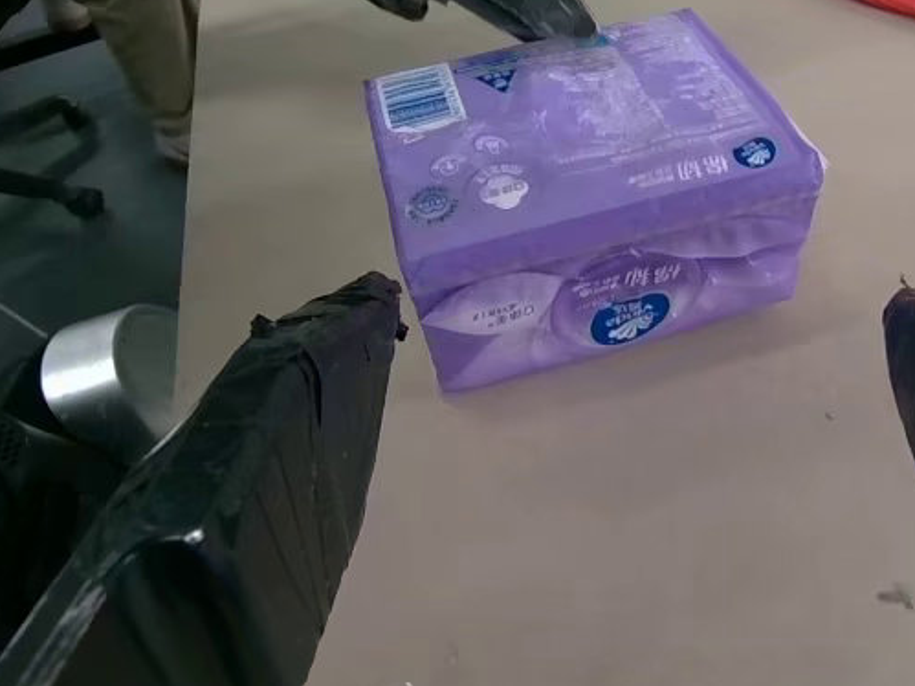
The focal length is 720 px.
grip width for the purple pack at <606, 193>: 118 millimeters
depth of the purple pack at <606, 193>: 195 millimeters
